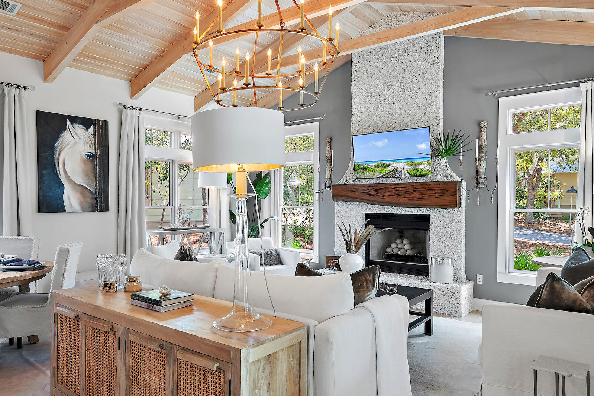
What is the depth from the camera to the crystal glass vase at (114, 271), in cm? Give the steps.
Edge pixels: (116, 253), (116, 287)
Actual span parallel to the image plane ≈ 21.4 cm
Span in pixels = 287 - 253 = 34 px
Focal length ≈ 440 px
Depth = focal length × actual span / span in pixels = 440 × 21.4 / 34 = 276.9 cm
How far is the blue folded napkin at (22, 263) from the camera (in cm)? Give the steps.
Edge pixels: (4, 265), (41, 264)
Actual span parallel to the image plane ≈ 30.2 cm
Span in pixels = √((41 - 4)² + (265 - 264)²) = 37 px
Depth = focal length × actual span / span in pixels = 440 × 30.2 / 37 = 359.1 cm
